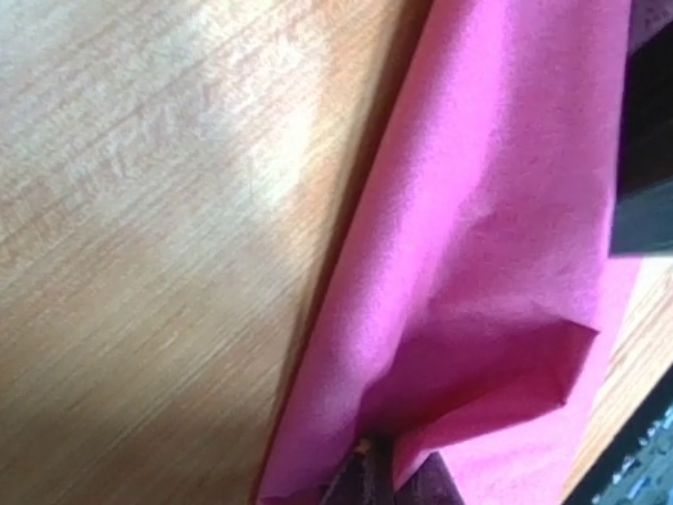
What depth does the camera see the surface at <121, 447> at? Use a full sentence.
The camera sees the surface at <121, 447> at a depth of 10.1 centimetres.

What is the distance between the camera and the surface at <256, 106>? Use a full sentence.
The depth of the surface at <256, 106> is 9.2 centimetres.

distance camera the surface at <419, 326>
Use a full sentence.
The estimated depth of the surface at <419, 326> from the camera is 12.5 centimetres.

